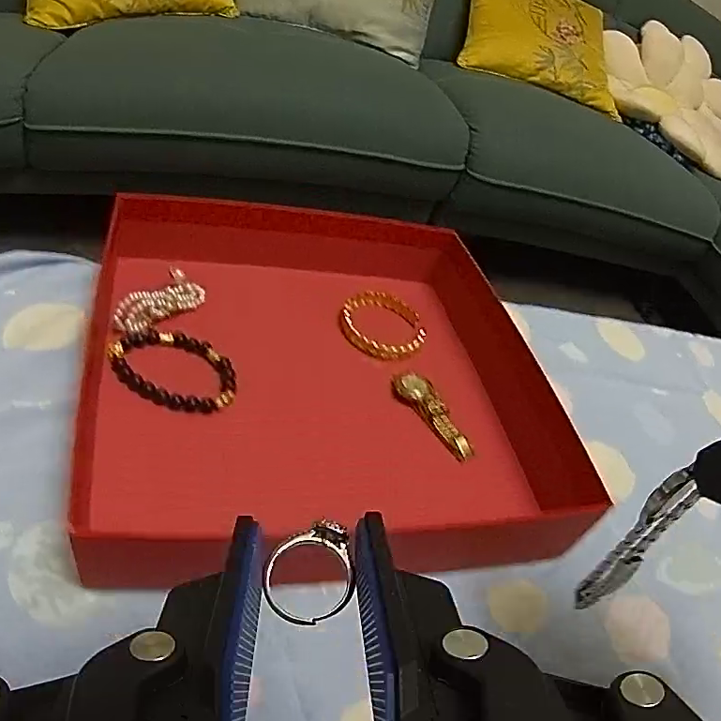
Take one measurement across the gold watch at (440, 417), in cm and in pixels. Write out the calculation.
Actual span ~ 6.2 cm
Edges: (400, 375), (473, 451)
Span in the image = sqrt((473 - 400)**2 + (451 - 375)**2) = 105 px
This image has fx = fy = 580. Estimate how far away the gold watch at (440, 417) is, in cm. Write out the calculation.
Distance = focal length * actual span / span in the image = 580 * 6.2 / 105 = 34.2 cm
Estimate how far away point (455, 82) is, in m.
0.997
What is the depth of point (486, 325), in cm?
36.3
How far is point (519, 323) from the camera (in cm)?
42.7
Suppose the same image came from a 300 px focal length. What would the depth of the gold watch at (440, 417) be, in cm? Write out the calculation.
Distance = focal length * actual span / span in the image = 300 * 6.2 / 105 = 17.7 cm
